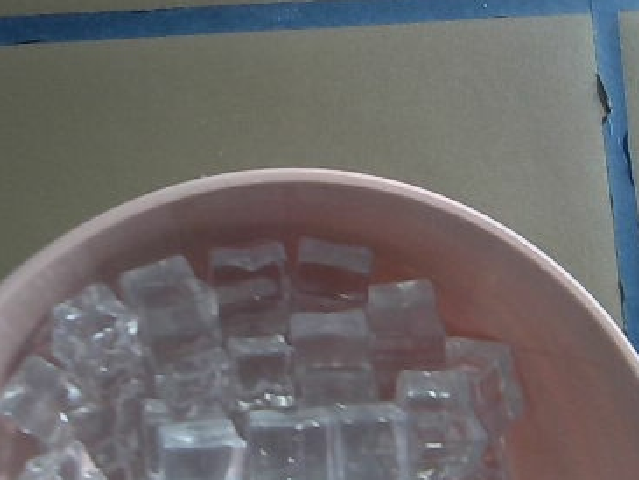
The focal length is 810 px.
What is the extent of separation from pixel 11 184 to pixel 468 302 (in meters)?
0.159

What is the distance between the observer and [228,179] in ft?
0.622

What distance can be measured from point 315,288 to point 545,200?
109 mm

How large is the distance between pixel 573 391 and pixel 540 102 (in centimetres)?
12.0

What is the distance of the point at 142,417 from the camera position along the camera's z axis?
9.22 inches

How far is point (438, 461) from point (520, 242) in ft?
0.261

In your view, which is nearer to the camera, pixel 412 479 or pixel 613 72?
pixel 412 479

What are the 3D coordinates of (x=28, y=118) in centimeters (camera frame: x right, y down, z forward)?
(-10.2, -4.3, 27.8)

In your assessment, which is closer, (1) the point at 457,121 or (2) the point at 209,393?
(2) the point at 209,393

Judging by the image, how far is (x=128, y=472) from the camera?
23.4cm

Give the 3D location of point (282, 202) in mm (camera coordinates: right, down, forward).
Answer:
(-10, -10, 210)

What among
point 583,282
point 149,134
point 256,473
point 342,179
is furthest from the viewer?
point 583,282

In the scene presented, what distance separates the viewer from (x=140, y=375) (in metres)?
0.233

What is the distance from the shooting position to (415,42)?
299mm

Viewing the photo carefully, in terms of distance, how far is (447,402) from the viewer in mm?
241

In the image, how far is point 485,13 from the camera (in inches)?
11.94

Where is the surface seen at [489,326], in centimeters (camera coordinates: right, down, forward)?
(5.0, 2.6, 24.5)

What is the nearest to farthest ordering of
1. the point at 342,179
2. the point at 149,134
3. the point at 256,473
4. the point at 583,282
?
1. the point at 342,179
2. the point at 256,473
3. the point at 149,134
4. the point at 583,282

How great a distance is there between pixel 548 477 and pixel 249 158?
0.144m

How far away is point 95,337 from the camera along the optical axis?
0.747ft

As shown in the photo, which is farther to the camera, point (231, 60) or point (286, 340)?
point (231, 60)

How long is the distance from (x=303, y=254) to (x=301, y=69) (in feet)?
0.269

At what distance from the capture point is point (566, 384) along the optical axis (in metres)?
0.235
